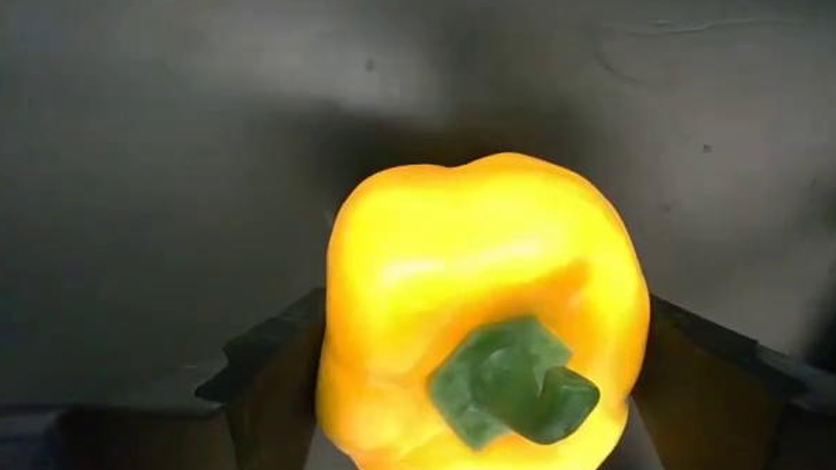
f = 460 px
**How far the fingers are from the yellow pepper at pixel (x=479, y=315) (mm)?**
The fingertips are 26 mm from the yellow pepper at pixel (x=479, y=315).

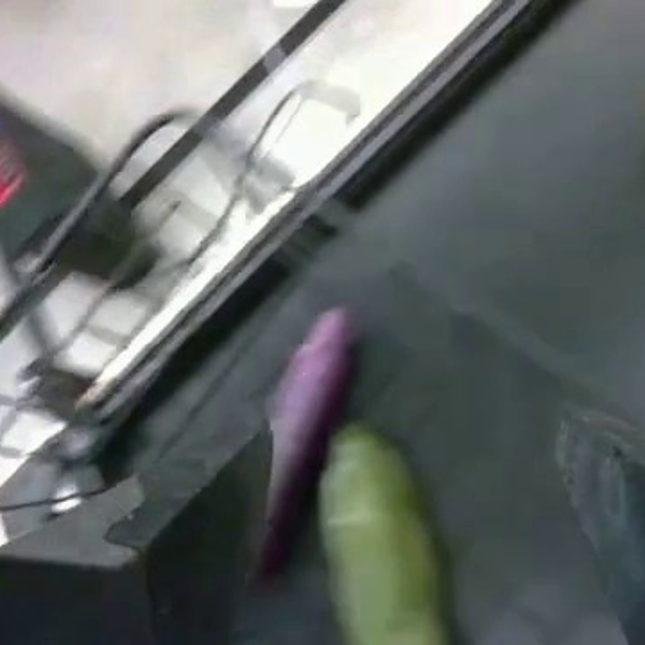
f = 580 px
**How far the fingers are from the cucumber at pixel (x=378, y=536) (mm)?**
The fingertips are 165 mm from the cucumber at pixel (x=378, y=536).

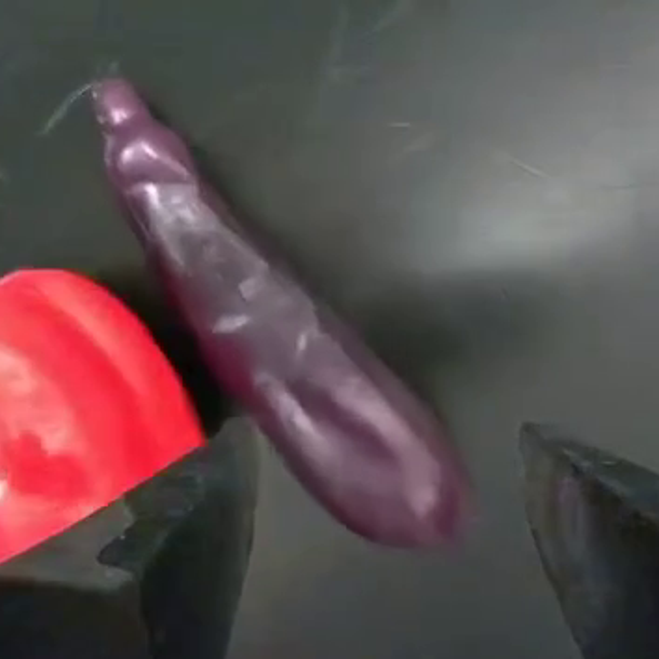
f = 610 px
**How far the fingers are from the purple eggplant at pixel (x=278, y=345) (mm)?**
The fingertips are 56 mm from the purple eggplant at pixel (x=278, y=345).

